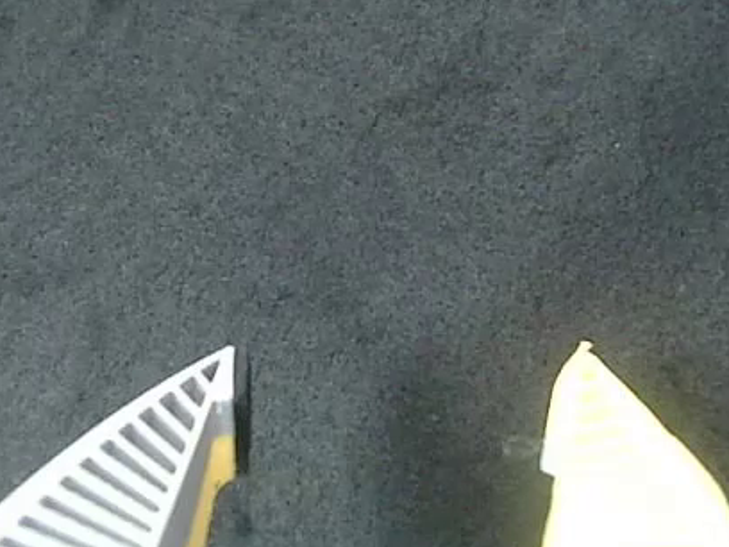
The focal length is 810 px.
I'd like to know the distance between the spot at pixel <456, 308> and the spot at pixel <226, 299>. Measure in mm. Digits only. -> 46
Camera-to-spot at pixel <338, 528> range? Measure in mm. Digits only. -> 156
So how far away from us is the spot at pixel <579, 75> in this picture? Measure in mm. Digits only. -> 165
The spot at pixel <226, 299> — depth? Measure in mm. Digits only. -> 164
